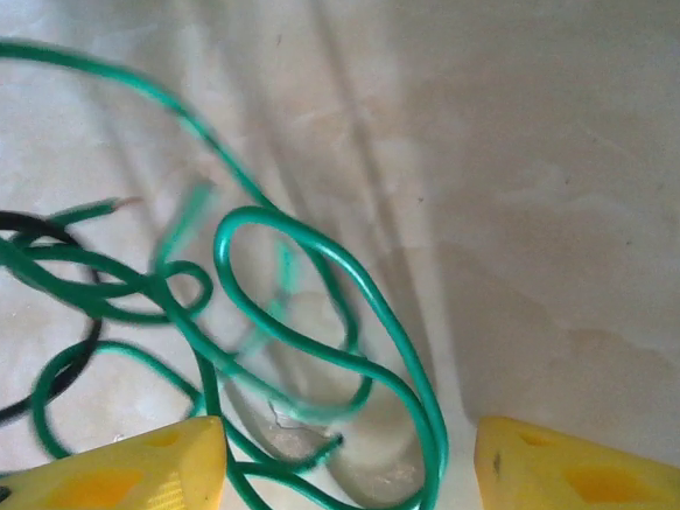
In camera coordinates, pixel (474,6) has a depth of 9.1 centimeters.
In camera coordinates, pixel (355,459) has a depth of 10.4 centimeters.
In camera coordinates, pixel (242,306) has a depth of 10.9 centimeters.
